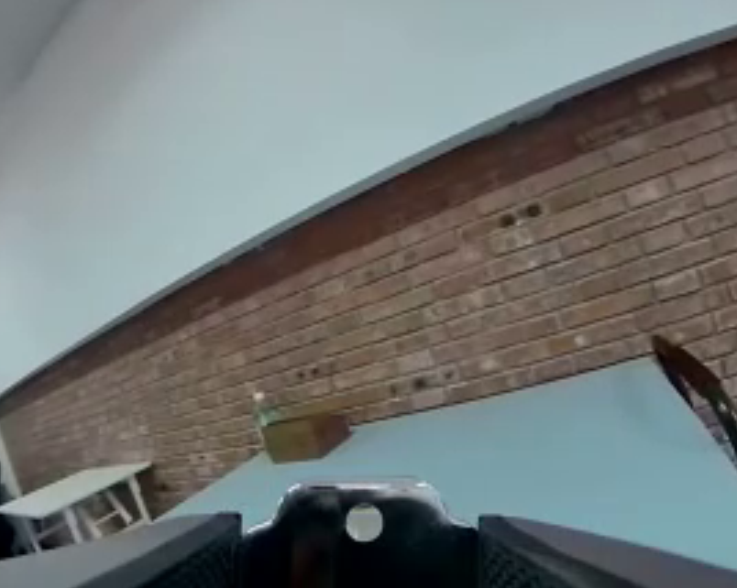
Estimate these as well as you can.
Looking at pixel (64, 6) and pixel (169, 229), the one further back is pixel (64, 6).
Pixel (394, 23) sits 0.978 m from the camera.
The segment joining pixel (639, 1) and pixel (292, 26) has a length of 0.909 m.
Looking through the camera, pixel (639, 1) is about 0.733 m away.
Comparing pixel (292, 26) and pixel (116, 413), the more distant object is pixel (116, 413).
